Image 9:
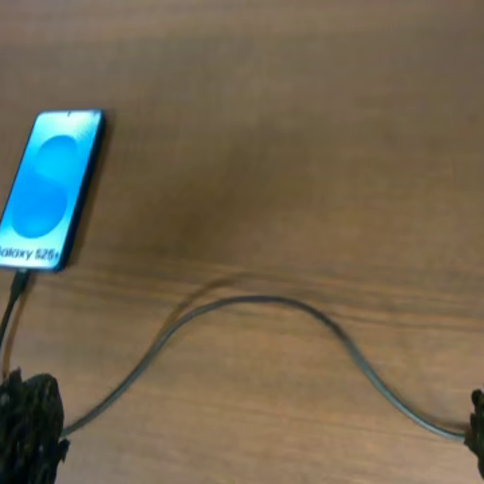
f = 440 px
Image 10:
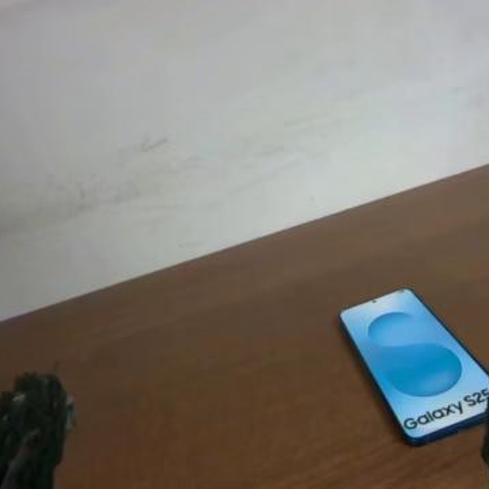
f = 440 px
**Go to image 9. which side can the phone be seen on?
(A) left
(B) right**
(A) left

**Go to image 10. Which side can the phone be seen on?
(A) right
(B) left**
(A) right

